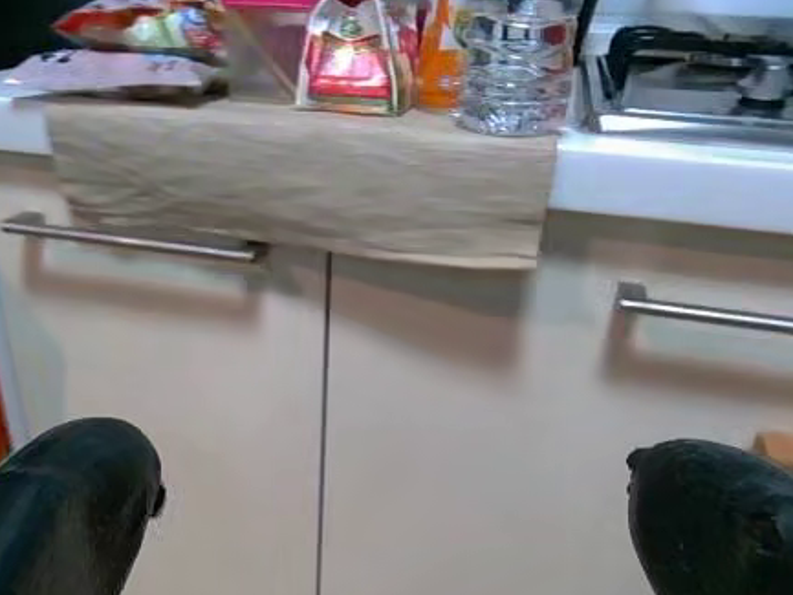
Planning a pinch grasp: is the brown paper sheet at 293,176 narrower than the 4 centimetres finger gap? no
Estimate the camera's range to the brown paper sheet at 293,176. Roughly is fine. 19 inches
